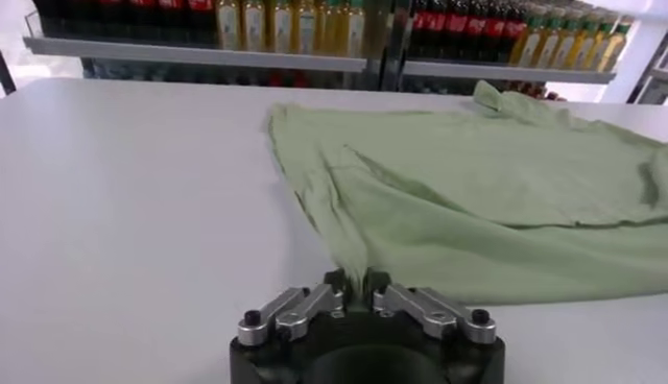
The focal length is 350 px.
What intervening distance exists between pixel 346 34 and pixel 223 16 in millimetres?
345

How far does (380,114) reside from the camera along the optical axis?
1.510 feet

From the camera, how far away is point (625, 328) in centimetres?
21.8

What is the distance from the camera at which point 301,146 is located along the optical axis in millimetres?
362

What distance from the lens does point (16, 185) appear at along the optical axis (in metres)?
0.263

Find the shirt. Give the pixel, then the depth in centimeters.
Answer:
[470, 198], 31.3 centimeters

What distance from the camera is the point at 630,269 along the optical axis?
0.822 ft

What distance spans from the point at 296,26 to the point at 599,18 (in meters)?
1.025

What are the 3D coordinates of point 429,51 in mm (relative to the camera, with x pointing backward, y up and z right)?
(-1106, 470, 308)

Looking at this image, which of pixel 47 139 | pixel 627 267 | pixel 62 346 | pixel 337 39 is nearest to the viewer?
pixel 62 346

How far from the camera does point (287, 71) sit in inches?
45.79

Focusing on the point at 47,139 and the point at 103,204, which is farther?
the point at 47,139

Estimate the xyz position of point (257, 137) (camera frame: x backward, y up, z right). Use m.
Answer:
(-0.383, 0.067, -0.085)

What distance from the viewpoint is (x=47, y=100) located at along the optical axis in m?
0.394

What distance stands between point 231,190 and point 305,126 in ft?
0.467

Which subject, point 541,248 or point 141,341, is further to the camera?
point 541,248

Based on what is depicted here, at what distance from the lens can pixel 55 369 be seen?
15.8 centimetres

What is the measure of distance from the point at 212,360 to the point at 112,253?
10.6 centimetres
